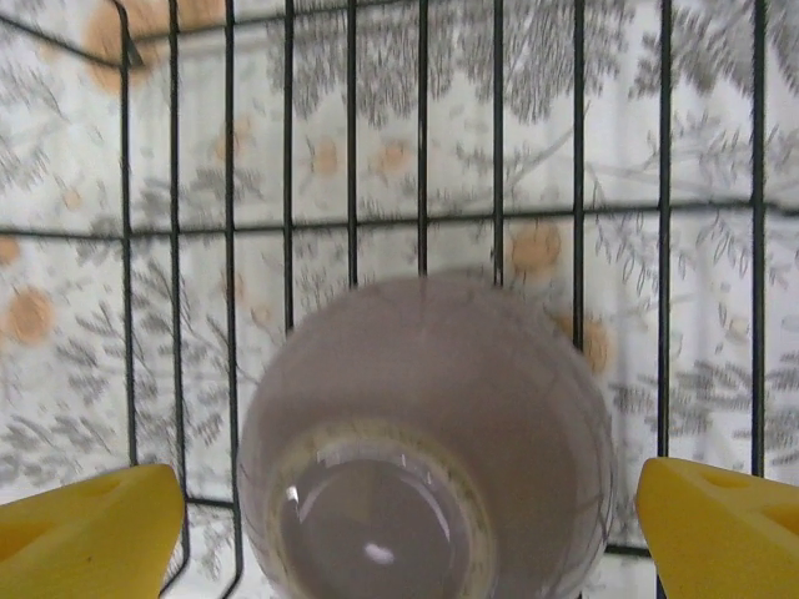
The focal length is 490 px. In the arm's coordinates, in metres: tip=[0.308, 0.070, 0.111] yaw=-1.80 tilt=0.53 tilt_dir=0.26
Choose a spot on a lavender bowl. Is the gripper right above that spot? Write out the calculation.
Lavender bowl: pixel (425, 412)
Going straight down, the gripper lands at: (421, 469)
Offset right in the picture ~ 0.000 m
Offset up in the picture ~ 0.010 m
Picture right, in the arm's axes = (cos(yaw), sin(yaw)) = (cos(-1.80), sin(-1.80)) = (-0.227, -0.974)
Picture up, in the arm's axes = (-sin(yaw), cos(yaw)) = (0.974, -0.227)
Move = offset right * picture right + offset up * picture up = 0.000 * (-0.227, -0.974) + 0.010 * (0.974, -0.227) = (0.010, -0.002) m
New position = tip + move = (0.308, 0.070) + (0.010, -0.002) = (0.318, 0.068) m
Distance to move = sqrt(0.010**2 + (-0.002)**2) = 0.010 m
Lined up (within 0.02 m)? 0.010 < 0.02, so yes
